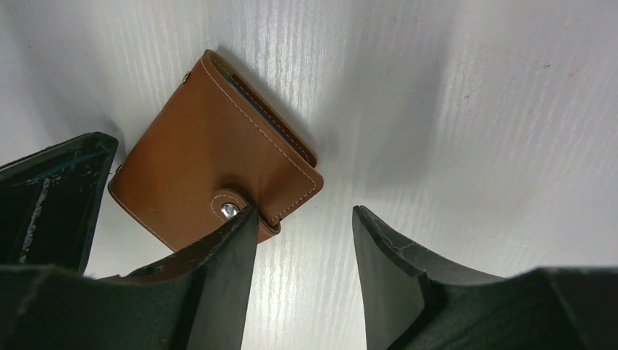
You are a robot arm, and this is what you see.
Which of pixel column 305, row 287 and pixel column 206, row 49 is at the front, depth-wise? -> Pixel column 206, row 49.
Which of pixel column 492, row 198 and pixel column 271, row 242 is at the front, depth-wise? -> Pixel column 492, row 198.
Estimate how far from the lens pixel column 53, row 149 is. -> About 0.151 m.
